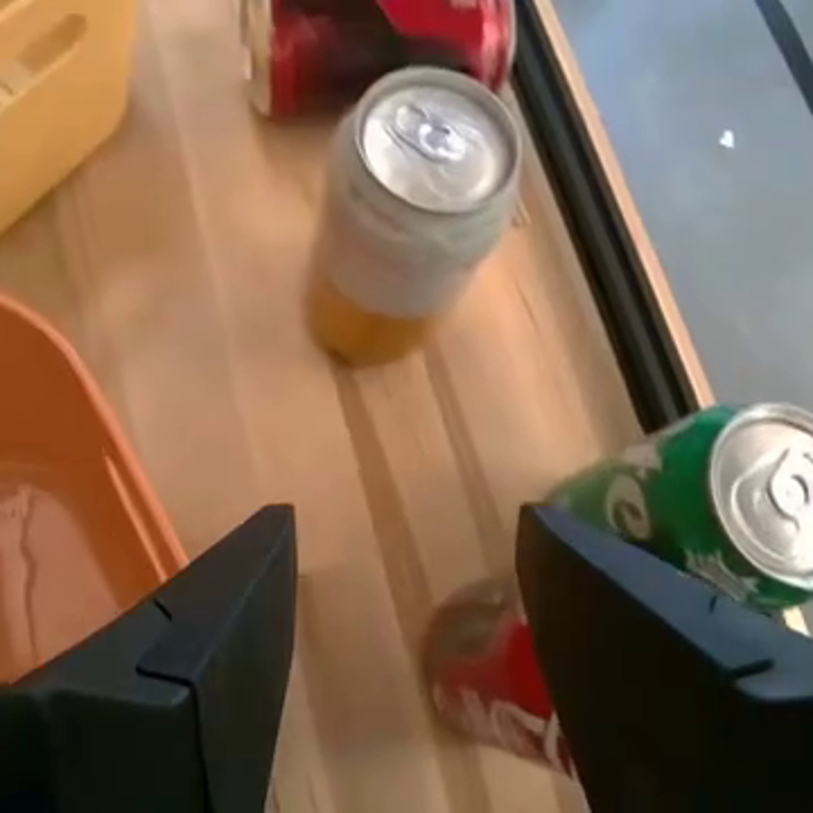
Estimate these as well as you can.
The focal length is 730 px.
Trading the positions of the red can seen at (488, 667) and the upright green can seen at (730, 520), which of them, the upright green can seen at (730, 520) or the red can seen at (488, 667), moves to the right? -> The red can.
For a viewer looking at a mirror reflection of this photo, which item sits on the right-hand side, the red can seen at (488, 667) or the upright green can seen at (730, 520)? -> The red can.
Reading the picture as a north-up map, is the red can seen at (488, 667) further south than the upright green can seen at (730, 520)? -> Yes.
